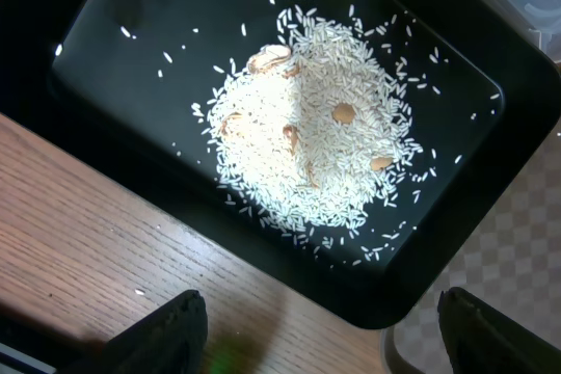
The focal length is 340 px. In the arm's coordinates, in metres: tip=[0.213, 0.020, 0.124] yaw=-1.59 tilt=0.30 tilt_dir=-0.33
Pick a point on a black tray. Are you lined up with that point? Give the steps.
Black tray: at (127, 105)
Spot straight below the gripper: (300, 204)
Gap right in the image ~ -0.107 m
Gap up in the image ~ 0.063 m
Image right, in the arm's axes = (cos(yaw), sin(yaw)) = (cos(-1.59), sin(-1.59)) = (-0.019, -1.000)
Image up, in the arm's axes = (-sin(yaw), cos(yaw)) = (1.000, -0.019)
Move = gap right * image right + gap up * image up = -0.107 * (-0.019, -1.000) + 0.063 * (1.000, -0.019) = (0.065, 0.106) m
Target = tip + move = (0.213, 0.020) + (0.065, 0.106) = (0.278, 0.126) m
Length of the move = sqrt(0.065**2 + 0.106**2) = 0.124 m
Lined up (within 0.02 m)? 0.124 >= 0.02, so no
